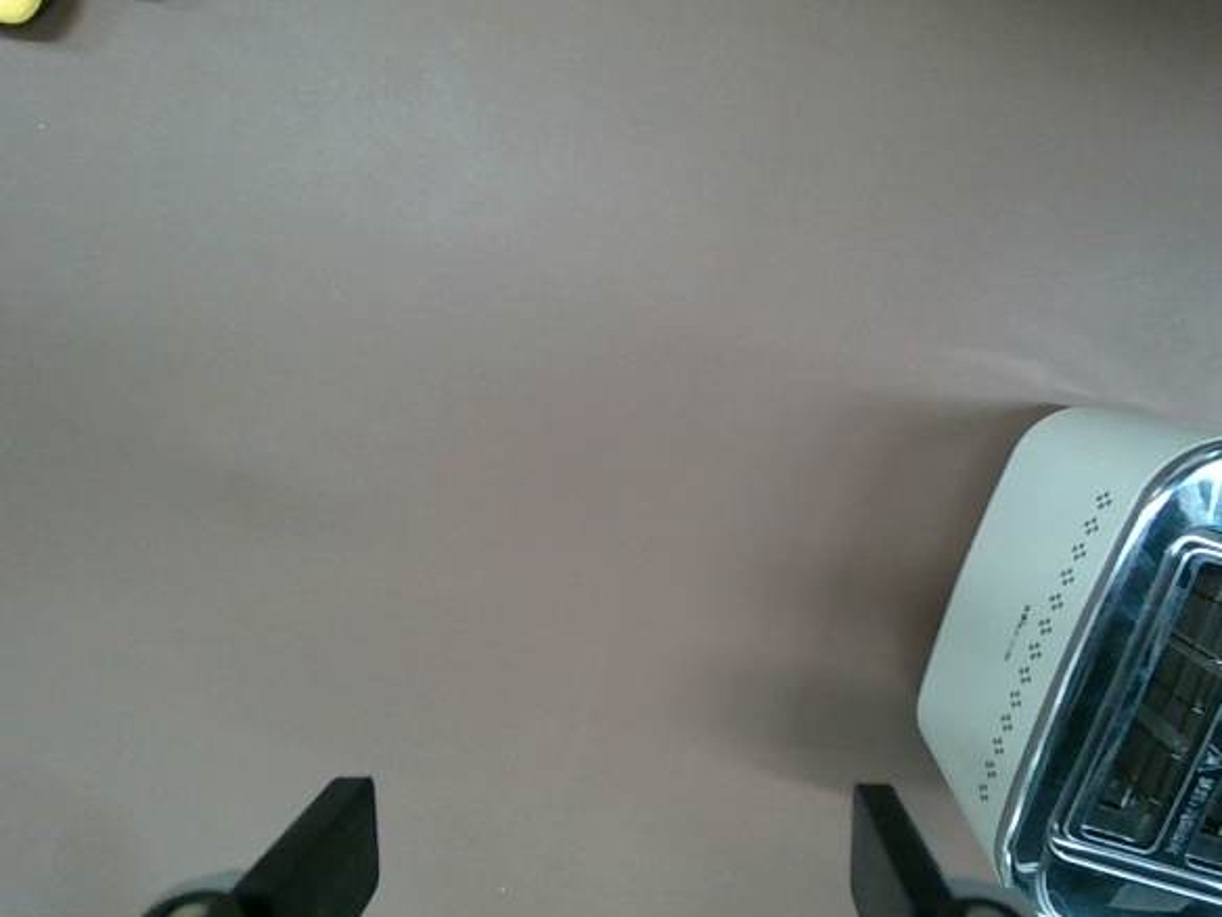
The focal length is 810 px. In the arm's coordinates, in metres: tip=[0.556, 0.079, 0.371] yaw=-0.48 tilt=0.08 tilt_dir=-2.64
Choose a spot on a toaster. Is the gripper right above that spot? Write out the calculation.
Toaster: at (1126, 710)
Going straight down, the gripper lands at: (678, 492)
Offset right in the image ≈ 0.208 m
Offset up in the image ≈ -0.073 m
Image right, in the arm's axes = (cos(yaw), sin(yaw)) = (cos(-0.48), sin(-0.48)) = (0.887, -0.462)
Image up, in the arm's axes = (-sin(yaw), cos(yaw)) = (0.462, 0.887)
Move = offset right × image right + offset up × image up = 0.208 × (0.887, -0.462) + (-0.073) × (0.462, 0.887) = (0.151, -0.161) m
Target = tip + move = (0.556, 0.079) + (0.151, -0.161) = (0.707, -0.082) m
Distance to move = √(0.151² + (-0.161)²) = 0.221 m
Lined up (within 0.02 m)? 0.221 ≥ 0.02, so no
